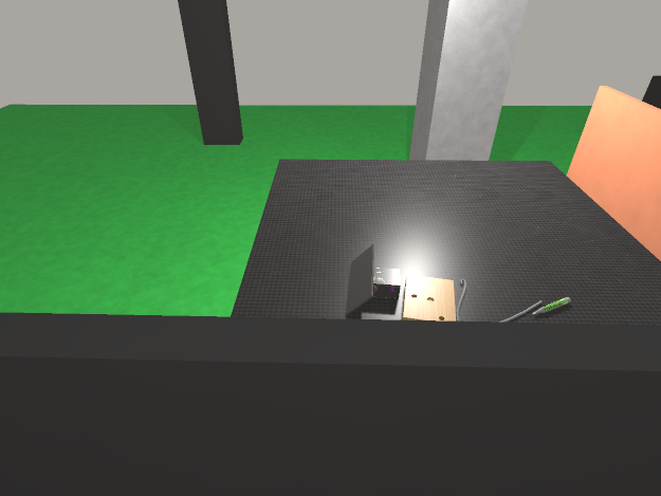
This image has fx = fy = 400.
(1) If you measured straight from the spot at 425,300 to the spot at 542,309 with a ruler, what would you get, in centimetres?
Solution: 23.1
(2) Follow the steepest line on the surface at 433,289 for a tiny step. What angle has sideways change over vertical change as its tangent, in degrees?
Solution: 90
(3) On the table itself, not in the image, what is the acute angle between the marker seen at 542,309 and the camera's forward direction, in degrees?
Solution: 65
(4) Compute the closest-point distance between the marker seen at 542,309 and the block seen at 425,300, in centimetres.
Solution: 15.1
